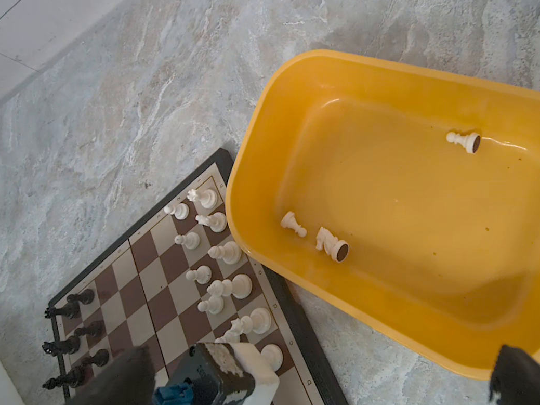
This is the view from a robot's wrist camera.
<question>Say the gripper slides left. Does it end up farther from the board @ (147, 298)?</question>
<answer>No</answer>
<question>In image terms, is the needed movement of the pawn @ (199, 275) to the left or to the right to align it with the gripper?</question>
<answer>right</answer>
<question>In the picture, would the board @ (147, 298) be moved right or left to get to the yellow tub @ (472, 233)?</question>
<answer>right</answer>
<question>Which direction in the image, down or up, should the board @ (147, 298) be moved toward the yellow tub @ (472, 233)?</question>
<answer>up</answer>
